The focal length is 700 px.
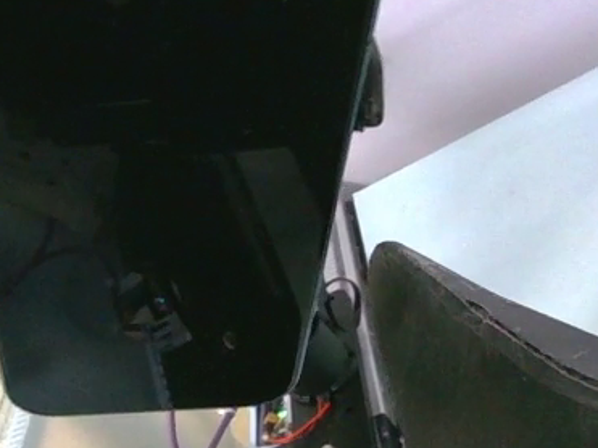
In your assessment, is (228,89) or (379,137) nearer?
(228,89)

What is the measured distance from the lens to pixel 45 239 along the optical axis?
12.3 cm

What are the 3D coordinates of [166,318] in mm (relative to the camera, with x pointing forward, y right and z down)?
(145, -28, 20)

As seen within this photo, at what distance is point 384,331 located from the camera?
14.7 centimetres

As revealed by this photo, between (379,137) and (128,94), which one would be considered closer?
(128,94)

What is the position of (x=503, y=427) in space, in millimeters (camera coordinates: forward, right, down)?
(98, 26, 26)

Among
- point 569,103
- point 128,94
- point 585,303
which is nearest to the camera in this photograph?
point 128,94

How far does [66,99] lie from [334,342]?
1.780ft

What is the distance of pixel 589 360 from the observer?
0.091 metres

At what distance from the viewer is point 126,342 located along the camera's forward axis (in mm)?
147

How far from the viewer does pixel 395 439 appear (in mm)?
569

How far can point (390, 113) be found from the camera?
84.6 cm

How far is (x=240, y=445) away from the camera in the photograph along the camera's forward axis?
645 millimetres

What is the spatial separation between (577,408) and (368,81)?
0.067m

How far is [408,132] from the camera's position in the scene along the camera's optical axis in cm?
86.2

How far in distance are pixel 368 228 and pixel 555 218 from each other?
197 mm

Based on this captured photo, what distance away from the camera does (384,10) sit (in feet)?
2.541

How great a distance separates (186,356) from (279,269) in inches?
1.23

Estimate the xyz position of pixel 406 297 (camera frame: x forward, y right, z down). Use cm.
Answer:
(13.2, 1.9, 1.3)

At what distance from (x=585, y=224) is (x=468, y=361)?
1.839ft

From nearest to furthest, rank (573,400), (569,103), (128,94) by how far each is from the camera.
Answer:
(573,400)
(128,94)
(569,103)

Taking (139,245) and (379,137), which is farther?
(379,137)
